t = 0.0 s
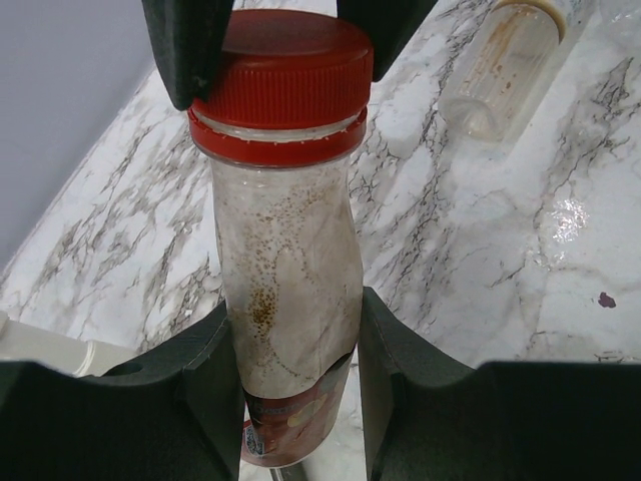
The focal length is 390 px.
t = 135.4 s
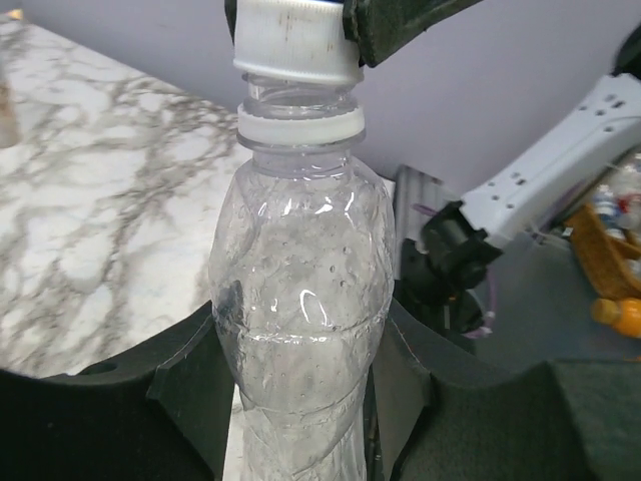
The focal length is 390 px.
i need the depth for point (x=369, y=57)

8.1 centimeters

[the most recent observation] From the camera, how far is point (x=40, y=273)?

39.3 centimeters

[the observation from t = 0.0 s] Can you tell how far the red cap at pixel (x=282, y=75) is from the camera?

6.8 centimeters

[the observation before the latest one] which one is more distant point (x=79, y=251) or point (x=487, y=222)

point (x=79, y=251)

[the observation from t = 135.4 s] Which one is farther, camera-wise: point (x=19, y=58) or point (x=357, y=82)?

point (x=19, y=58)

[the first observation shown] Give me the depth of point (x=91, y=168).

51.2 centimeters

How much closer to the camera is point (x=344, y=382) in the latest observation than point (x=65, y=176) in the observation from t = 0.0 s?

43.1 centimeters

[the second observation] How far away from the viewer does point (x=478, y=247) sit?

43.2 centimeters

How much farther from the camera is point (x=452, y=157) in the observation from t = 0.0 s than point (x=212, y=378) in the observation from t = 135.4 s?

19.7 centimeters

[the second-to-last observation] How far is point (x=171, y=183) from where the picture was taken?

43.1 centimeters

